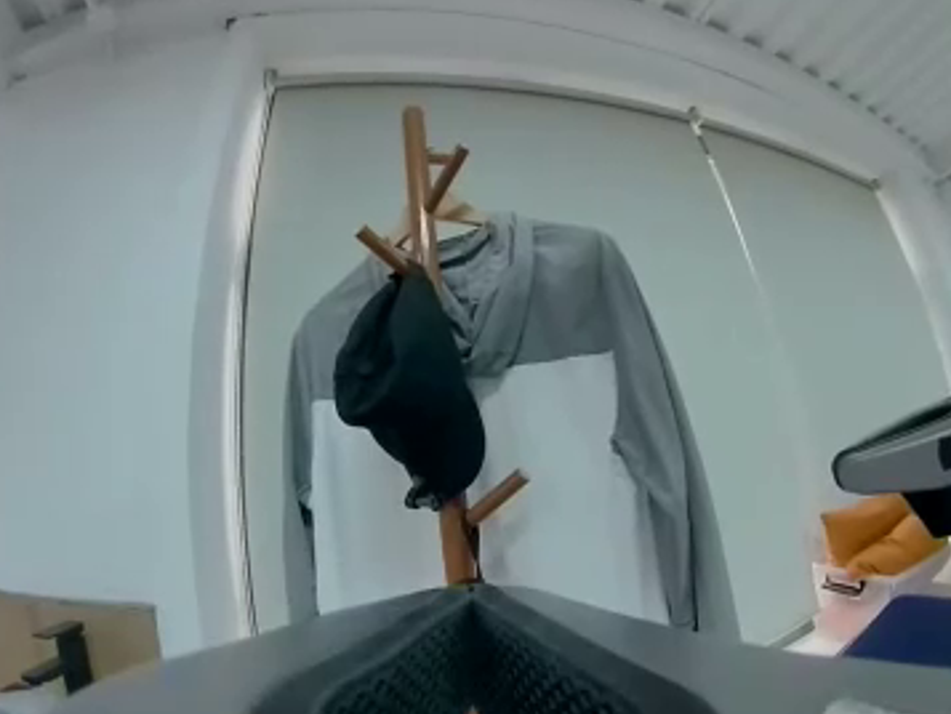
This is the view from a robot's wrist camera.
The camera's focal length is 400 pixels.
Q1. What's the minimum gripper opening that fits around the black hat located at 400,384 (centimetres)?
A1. It's about 11.8 centimetres across.

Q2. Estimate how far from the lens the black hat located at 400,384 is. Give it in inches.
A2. 13.4 inches, roughly.

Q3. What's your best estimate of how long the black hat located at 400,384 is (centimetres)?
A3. It measures roughly 22.2 centimetres.

